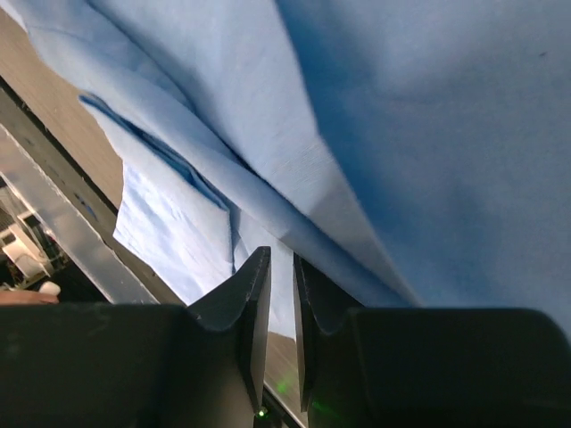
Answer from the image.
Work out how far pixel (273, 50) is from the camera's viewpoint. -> 10.1 cm.
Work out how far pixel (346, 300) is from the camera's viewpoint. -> 8.8 cm.
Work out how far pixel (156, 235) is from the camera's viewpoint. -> 27.7 cm.
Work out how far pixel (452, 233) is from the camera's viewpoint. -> 9.7 cm.
